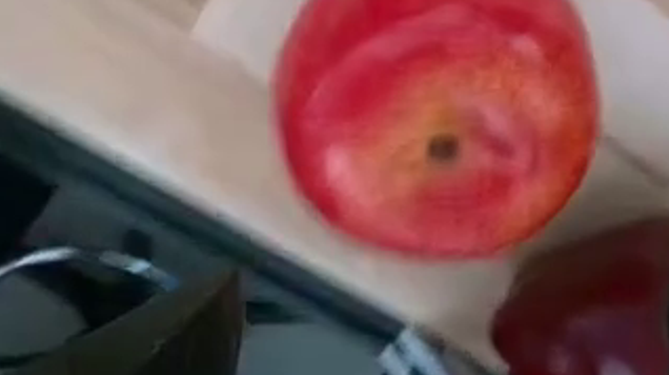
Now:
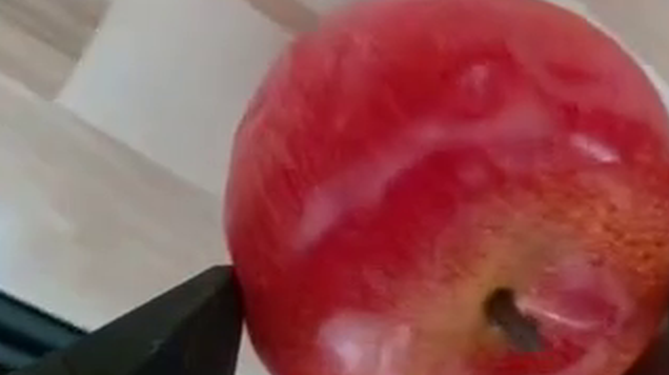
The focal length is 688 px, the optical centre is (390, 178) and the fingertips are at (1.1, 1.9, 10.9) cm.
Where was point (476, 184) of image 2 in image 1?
[414, 58]
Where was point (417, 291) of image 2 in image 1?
[379, 130]
